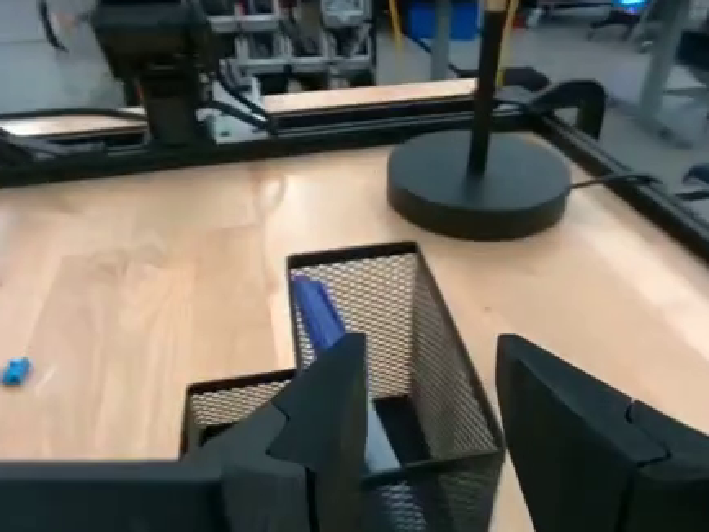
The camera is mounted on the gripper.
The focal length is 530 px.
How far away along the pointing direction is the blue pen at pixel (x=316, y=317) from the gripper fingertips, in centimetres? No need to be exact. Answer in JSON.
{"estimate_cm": 8}
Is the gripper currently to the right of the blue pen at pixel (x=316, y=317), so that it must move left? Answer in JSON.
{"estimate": true}
